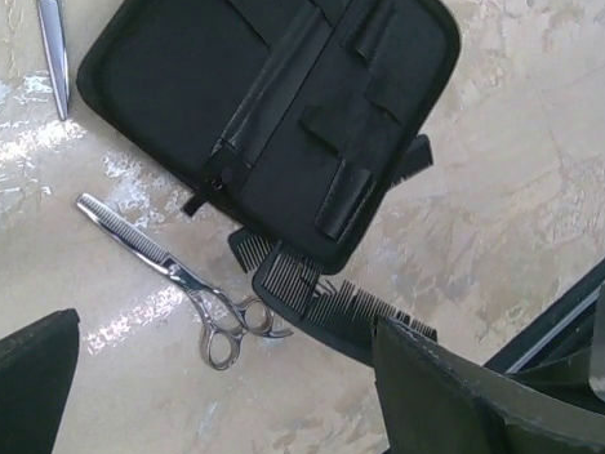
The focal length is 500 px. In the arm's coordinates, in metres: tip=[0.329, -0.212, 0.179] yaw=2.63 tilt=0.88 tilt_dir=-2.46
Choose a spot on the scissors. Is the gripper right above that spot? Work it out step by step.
Scissors: pixel (118, 227)
Spot straight below the gripper: (120, 269)
Gap right in the picture ≈ -0.003 m
Gap up in the picture ≈ 0.025 m
Picture right, in the arm's axes = (cos(yaw), sin(yaw)) = (cos(2.63), sin(2.63)) = (-0.872, 0.490)
Picture up, in the arm's axes = (-sin(yaw), cos(yaw)) = (-0.490, -0.872)
Move = gap right × picture right + gap up × picture up = -0.003 × (-0.872, 0.490) + 0.025 × (-0.490, -0.872) = (-0.010, -0.023) m
New position = tip + move = (0.329, -0.212) + (-0.010, -0.023) = (0.319, -0.235) m
Distance to move = √((-0.010)² + (-0.023)²) = 0.025 m
Lined up (within 0.02 m)? 0.025 ≥ 0.02, so no
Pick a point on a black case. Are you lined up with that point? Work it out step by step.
Black case: pixel (275, 59)
Spot straight below the gripper: (120, 269)
Gap right in the picture ≈ 0.095 m
Gap up in the picture ≈ 0.131 m
Picture right, in the arm's axes = (cos(yaw), sin(yaw)) = (cos(2.63), sin(2.63)) = (-0.872, 0.490)
Picture up, in the arm's axes = (-sin(yaw), cos(yaw)) = (-0.490, -0.872)
Move = gap right × picture right + gap up × picture up = 0.095 × (-0.872, 0.490) + 0.131 × (-0.490, -0.872) = (-0.147, -0.068) m
New position = tip + move = (0.329, -0.212) + (-0.147, -0.068) = (0.182, -0.280) m
Distance to move = √((-0.147)² + (-0.068)²) = 0.162 m
Lined up (within 0.02 m)? 0.162 ≥ 0.02, so no
